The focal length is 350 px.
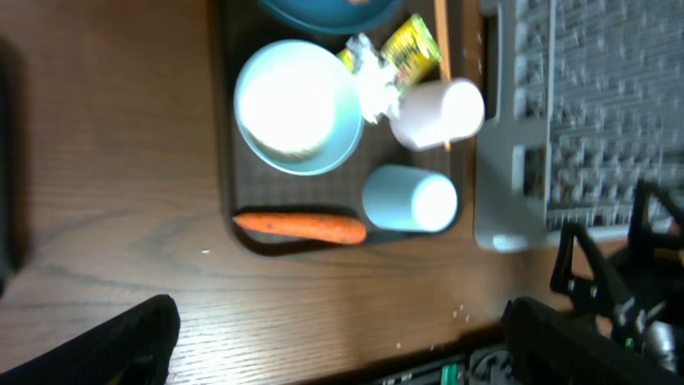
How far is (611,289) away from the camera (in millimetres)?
287

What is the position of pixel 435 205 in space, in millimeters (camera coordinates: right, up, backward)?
(88, -12, -336)

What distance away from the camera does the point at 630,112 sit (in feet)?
1.766

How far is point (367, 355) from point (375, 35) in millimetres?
372

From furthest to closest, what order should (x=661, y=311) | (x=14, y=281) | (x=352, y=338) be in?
(x=352, y=338), (x=661, y=311), (x=14, y=281)

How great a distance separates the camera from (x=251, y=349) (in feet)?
1.147

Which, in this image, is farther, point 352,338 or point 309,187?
point 352,338

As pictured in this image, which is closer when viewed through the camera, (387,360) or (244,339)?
(244,339)

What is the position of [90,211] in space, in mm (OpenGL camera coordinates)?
(-212, -15, -286)

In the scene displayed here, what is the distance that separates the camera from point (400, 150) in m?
0.415

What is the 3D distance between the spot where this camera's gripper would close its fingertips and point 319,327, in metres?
0.309

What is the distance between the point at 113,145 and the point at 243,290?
0.174 m

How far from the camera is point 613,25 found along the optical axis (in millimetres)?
508

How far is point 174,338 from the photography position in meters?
0.097

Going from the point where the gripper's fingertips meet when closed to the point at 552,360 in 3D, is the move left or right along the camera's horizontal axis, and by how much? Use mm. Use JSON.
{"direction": "right", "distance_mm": 49}

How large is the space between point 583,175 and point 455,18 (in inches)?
11.94

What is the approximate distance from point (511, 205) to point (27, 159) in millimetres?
482

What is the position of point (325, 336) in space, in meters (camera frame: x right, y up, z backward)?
(-0.021, -0.159, -0.385)

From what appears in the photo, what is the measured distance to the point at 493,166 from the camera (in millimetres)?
448

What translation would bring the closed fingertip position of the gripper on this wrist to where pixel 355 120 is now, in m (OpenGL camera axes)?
(0.011, 0.104, -0.242)

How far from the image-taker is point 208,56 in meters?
0.320

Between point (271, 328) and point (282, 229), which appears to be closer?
point (282, 229)

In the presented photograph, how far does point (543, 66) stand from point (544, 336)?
0.401 metres

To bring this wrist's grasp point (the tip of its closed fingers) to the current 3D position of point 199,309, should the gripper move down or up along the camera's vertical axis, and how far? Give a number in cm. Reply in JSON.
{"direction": "down", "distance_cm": 7.6}

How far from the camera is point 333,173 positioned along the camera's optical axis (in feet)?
1.244

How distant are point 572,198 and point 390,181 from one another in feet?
1.040

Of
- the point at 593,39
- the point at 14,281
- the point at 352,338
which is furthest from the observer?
the point at 593,39
